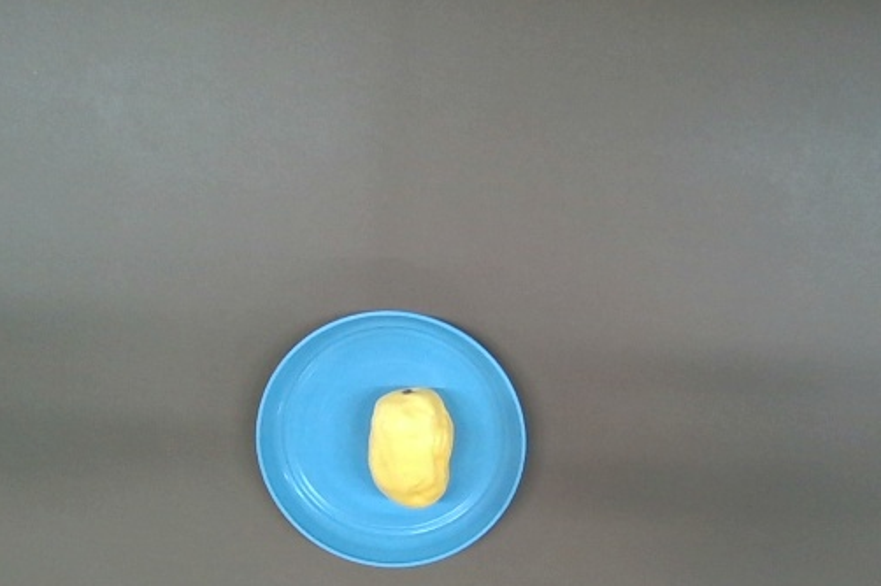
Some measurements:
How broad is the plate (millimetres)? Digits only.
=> 199
